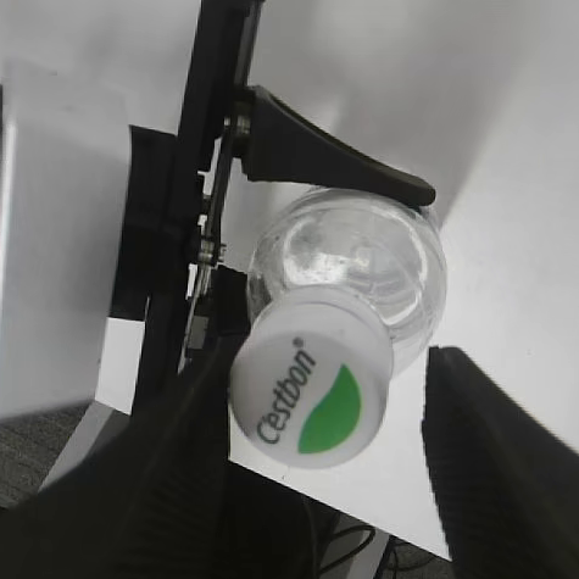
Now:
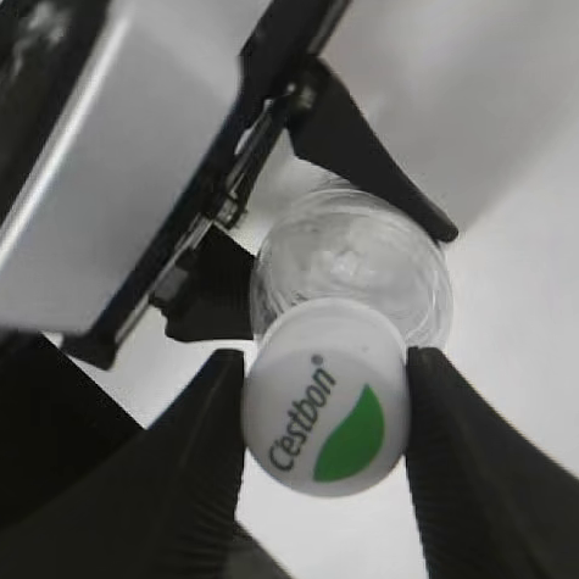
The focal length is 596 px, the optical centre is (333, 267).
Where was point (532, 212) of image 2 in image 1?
[517, 139]
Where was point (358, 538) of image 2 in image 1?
hidden
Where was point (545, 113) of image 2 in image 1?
[491, 43]
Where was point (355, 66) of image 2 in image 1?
[301, 74]
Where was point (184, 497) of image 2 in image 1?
on the gripper
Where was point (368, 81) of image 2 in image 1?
[318, 82]
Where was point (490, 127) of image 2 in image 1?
[445, 76]
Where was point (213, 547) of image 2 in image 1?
on the gripper
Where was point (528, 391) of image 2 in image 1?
out of view
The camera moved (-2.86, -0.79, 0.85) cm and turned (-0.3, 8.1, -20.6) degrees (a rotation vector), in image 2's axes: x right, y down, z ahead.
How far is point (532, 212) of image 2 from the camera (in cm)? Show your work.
Same point in image 1: (517, 139)
Lens distortion: small
With the camera's turn undone = (517, 139) rotated by (0.3, -8.1, 20.6) degrees = (462, 196)
Disparity in x = 462 − 532 = -70 px
Pixels from centre = 462 − 333 = 129 px
Depth = (focal length × move right − pixels from centre × move ahead) / disparity = (596 × (-2.86) − 129 × 0.85) / (-70) = (-1704.56 − 109.65) / (-70) = -1814.21 / (-70) = 25.9 cm
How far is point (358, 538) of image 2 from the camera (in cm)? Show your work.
Same point in image 1: hidden, so can't triangulate
Estimated depth ≈ 30.9 cm
